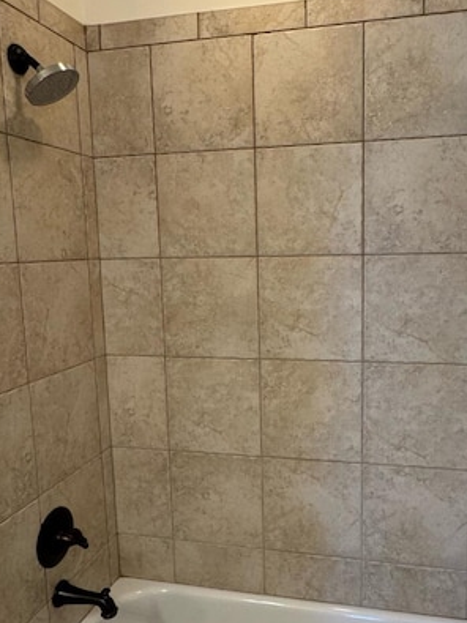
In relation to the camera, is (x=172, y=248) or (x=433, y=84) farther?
(x=172, y=248)

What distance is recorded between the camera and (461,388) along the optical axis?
5.07 ft

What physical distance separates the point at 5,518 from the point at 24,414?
25 centimetres

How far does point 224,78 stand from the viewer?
165 centimetres

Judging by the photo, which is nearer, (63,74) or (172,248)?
(63,74)

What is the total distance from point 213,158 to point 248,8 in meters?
0.43

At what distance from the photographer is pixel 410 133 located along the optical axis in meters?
1.50

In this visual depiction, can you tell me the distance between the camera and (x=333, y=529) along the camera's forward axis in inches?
67.6

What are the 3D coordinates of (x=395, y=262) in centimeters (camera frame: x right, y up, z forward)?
(47, 14, 156)

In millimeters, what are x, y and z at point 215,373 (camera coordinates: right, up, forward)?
(-49, -198, 1770)

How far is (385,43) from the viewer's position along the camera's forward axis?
1.50 m

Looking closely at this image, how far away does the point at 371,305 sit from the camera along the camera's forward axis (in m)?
1.59

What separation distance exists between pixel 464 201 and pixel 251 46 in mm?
751

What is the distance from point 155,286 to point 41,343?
1.32ft

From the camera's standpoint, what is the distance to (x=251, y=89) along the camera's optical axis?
162 cm

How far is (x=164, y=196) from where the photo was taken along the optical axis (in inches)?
68.6

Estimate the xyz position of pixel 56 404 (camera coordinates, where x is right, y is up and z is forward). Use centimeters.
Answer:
(-49, -26, 160)

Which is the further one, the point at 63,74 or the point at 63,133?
the point at 63,133

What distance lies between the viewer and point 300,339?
5.49 ft

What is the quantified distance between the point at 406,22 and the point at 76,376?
137cm

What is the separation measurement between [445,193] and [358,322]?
0.44 meters
